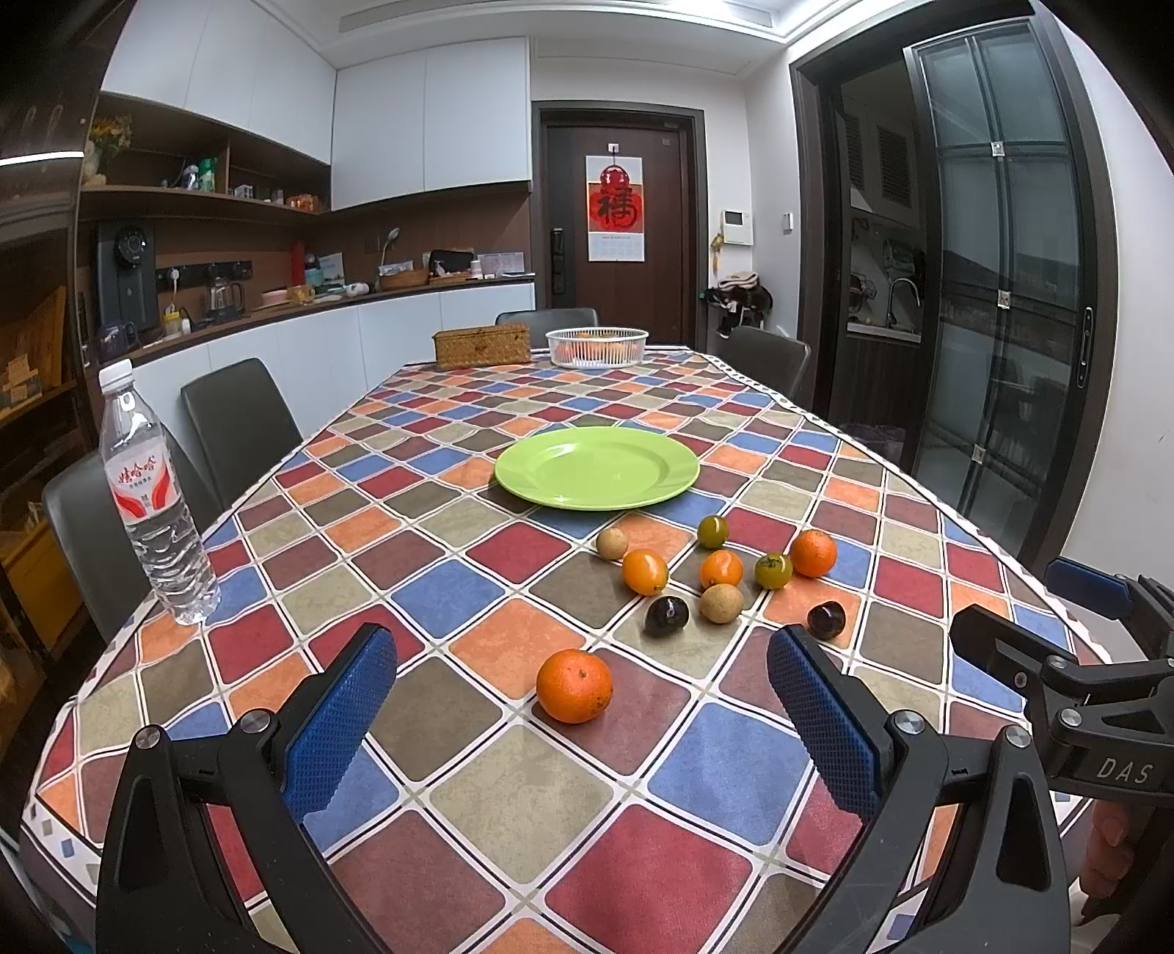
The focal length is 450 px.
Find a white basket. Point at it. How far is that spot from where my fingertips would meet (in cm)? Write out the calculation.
Where the fingertips would meet: at (581, 616), depth ≈ 13.1 cm
White basket: at (585, 349), depth ≈ 104.0 cm
Forward = object depth − fingertip depth = 104.0 − 13.1 = 90.9 cm
Right of the fingertips ≈ 0.7 cm
Down from the fingertips ≈ -39.2 cm
Straight-line distance = √(forward² + right² + down²) = √(90.9² + 0.7² + (-39.2)²) = 99.0 cm
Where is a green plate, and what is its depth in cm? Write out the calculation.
Location: (572, 468)
Opposite edges: (495, 467), (698, 470)
Apparent span = √((698 − 495)² + (470 − 467)²) = 203 px
True span ≈ 21.8 cm
Distance from the camera = focal length × true span / apparent span = 450 × 21.8 / 203 = 48.3 cm
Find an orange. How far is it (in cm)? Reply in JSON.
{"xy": [572, 684], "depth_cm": 21.2}
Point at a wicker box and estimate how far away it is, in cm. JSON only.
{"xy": [499, 343], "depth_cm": 111.6}
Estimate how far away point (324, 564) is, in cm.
35.6
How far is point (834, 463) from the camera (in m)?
0.527
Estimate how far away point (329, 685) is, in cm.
7.8
